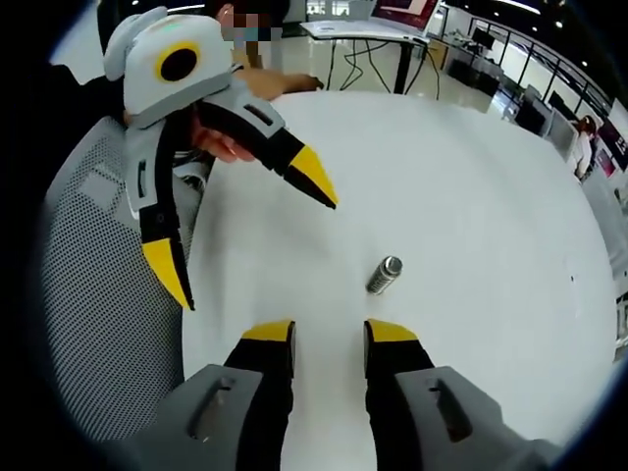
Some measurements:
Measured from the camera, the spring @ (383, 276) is 5.4 inches away.
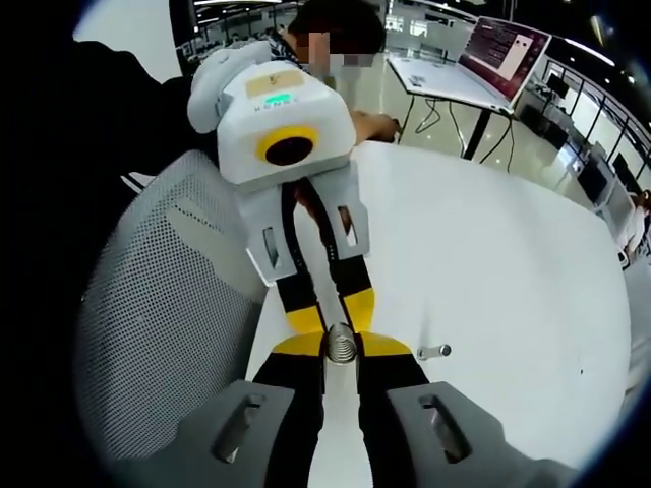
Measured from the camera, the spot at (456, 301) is 9.5 inches away.
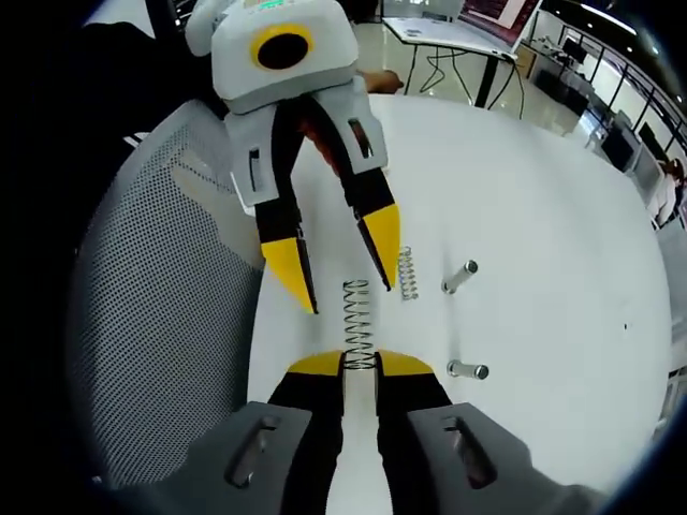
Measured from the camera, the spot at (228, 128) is 4.1 inches away.
